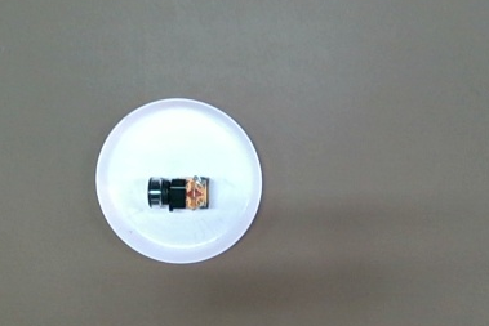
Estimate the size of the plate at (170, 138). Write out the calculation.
Real size ~ 18.6 cm
Opposite edges: (120, 122), (238, 239)
Apparent size = sqrt((238 - 120)**2 + (239 - 122)**2) = 166 px
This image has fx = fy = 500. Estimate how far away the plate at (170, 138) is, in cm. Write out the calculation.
Depth = focal length * real size / apparent size = 500 * 18.6 / 166 = 56.0 cm
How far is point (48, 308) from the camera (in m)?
0.597
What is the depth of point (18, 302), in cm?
59.7
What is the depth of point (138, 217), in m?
0.577
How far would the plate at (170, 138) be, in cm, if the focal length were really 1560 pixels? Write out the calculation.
Depth = focal length * real size / apparent size = 1560 * 18.6 / 166 = 174.8 cm
